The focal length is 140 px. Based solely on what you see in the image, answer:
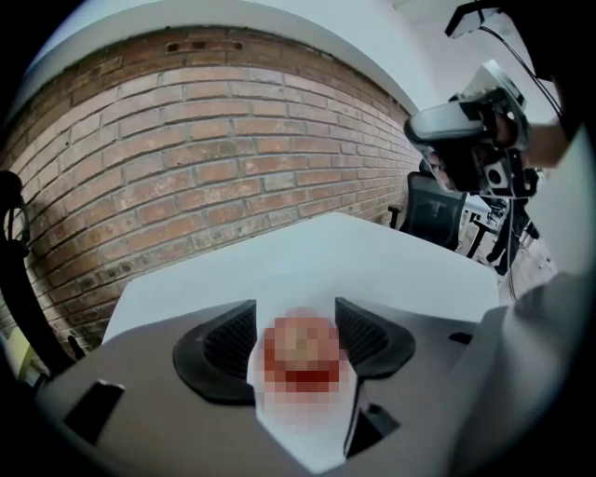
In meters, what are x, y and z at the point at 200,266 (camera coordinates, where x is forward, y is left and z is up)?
(0.317, 0.250, -0.076)

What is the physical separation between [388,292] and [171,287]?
1.488ft

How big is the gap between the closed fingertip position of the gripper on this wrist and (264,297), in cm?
15.3

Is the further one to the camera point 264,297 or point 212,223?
point 212,223

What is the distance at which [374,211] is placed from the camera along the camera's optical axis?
2.719ft

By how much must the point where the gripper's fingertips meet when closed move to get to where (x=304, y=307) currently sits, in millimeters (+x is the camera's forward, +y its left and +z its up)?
(103, -4, -61)

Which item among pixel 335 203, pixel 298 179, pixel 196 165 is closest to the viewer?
pixel 196 165

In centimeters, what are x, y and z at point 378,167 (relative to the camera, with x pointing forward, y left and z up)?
(71.4, -47.7, 41.5)

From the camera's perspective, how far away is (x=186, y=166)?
0.273 m

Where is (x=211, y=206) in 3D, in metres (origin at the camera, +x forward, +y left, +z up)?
(0.342, 0.233, 0.084)

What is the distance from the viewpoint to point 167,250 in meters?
0.301

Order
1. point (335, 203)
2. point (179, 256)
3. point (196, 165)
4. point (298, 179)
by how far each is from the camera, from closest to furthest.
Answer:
point (196, 165)
point (179, 256)
point (298, 179)
point (335, 203)

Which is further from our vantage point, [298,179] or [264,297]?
[298,179]

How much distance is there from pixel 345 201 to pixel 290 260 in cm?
44.6

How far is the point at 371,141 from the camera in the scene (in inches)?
24.04

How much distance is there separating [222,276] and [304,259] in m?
0.192

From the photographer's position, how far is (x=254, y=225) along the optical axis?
0.431 m

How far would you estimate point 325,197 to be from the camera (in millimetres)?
554

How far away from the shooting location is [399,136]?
2.553 feet

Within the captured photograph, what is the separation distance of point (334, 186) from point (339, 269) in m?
0.406

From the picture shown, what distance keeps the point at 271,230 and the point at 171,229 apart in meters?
0.297

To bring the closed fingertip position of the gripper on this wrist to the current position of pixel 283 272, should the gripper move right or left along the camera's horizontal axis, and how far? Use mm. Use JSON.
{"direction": "left", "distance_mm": 38}

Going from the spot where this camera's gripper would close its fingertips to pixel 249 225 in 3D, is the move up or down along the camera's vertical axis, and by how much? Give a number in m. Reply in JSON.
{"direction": "up", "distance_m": 0.089}

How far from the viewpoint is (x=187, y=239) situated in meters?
0.328

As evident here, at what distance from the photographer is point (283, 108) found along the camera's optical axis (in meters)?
0.344

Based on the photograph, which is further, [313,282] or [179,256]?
[179,256]

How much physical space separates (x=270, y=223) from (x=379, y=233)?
347 mm
